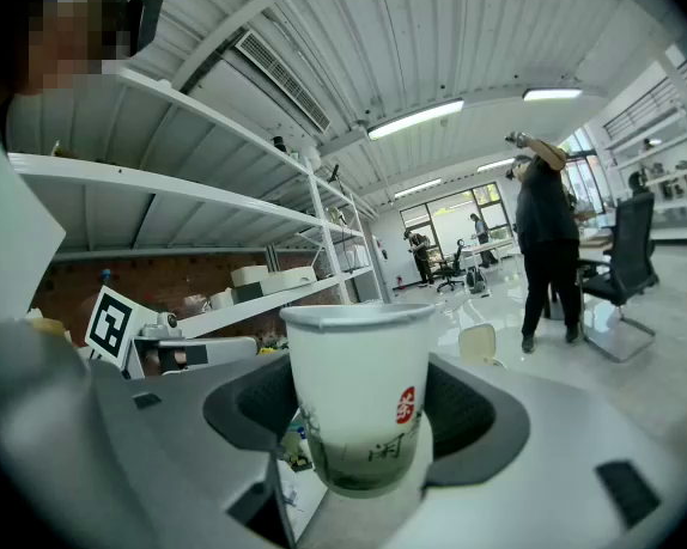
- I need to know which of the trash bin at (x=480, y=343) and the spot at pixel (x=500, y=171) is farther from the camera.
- My answer is the spot at pixel (x=500, y=171).
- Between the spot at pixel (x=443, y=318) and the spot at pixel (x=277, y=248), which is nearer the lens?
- The spot at pixel (x=277, y=248) is closer.
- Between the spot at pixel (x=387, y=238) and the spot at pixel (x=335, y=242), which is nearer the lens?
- The spot at pixel (x=335, y=242) is closer.
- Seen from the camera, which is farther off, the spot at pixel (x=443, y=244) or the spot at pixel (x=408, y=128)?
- The spot at pixel (x=443, y=244).
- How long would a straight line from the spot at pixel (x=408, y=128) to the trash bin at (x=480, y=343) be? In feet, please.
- About 9.7 feet apart.
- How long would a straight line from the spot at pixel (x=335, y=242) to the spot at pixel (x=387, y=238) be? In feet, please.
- Estimated: 11.9 feet.
